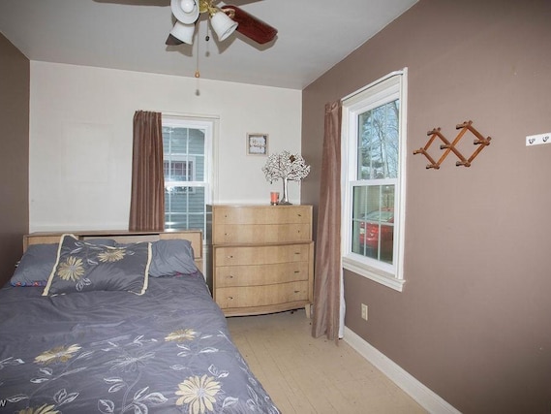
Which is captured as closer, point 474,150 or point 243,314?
point 474,150

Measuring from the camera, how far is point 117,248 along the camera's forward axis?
7.17ft

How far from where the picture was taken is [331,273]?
2.64 m

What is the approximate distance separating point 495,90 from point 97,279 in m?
2.58

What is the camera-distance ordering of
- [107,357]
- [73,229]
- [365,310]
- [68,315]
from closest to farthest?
1. [107,357]
2. [68,315]
3. [365,310]
4. [73,229]

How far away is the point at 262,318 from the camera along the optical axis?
312 centimetres

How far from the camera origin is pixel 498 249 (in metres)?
1.46

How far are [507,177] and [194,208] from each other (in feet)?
9.26

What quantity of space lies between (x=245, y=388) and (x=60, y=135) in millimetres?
3061

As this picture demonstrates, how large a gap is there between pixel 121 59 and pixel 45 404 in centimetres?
287

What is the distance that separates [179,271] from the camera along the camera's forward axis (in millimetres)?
2288

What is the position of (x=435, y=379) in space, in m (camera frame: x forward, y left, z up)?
(1.80, -0.96, -1.05)

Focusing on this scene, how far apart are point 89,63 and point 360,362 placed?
371 centimetres

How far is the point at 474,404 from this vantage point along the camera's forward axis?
1561 millimetres

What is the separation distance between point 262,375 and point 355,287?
106 centimetres

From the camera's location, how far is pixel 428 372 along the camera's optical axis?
6.05 ft

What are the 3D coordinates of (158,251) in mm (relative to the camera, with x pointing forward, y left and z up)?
(2328, 967, -367)

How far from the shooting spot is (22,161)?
2620 millimetres

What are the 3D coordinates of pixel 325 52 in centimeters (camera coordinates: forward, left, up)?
(264, -45, 140)

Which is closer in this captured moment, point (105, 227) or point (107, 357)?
point (107, 357)

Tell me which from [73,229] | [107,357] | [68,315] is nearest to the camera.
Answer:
[107,357]

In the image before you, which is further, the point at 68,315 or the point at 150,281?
the point at 150,281

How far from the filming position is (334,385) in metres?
2.02
